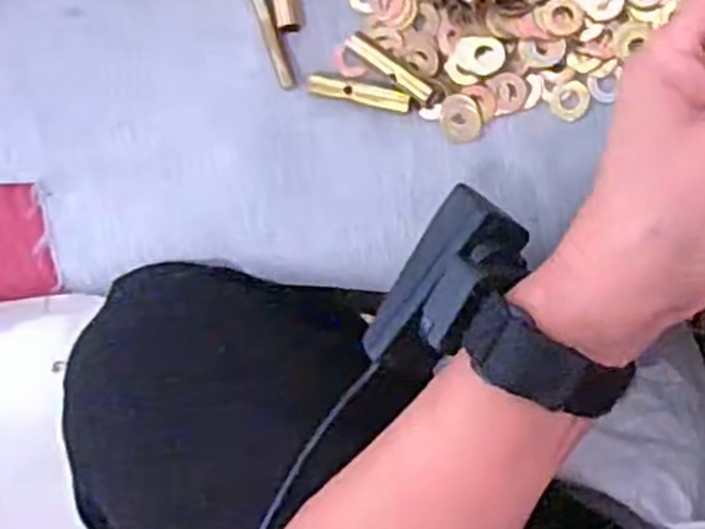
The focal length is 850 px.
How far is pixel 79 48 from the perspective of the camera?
412 mm

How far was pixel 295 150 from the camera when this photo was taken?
1.238 feet

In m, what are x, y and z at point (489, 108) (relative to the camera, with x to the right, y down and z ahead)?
(0.057, -0.065, 0.344)

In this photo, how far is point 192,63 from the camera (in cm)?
39.3

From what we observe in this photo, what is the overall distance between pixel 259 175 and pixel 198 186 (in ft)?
0.09

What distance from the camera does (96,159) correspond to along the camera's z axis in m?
0.41

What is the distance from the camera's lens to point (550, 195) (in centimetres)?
34.2

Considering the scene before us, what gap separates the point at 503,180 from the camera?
34.8cm

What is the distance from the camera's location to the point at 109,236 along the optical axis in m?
0.41

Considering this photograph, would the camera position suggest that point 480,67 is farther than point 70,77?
No

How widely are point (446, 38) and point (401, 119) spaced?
0.129ft

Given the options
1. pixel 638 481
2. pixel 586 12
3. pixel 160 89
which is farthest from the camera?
pixel 160 89

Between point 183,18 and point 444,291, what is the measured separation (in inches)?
7.19

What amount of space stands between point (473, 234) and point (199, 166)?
0.474ft

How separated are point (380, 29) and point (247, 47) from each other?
61mm

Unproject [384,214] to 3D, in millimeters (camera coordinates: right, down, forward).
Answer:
(15, -22, 365)

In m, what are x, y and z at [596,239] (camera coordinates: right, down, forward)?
(0.078, -0.008, 0.263)

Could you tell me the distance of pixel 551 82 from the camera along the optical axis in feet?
1.10

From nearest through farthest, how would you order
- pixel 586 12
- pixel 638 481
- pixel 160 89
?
pixel 586 12, pixel 638 481, pixel 160 89

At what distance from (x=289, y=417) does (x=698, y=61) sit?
24.1cm

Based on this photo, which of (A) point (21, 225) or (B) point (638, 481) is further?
(A) point (21, 225)

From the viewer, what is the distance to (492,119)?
0.34 metres
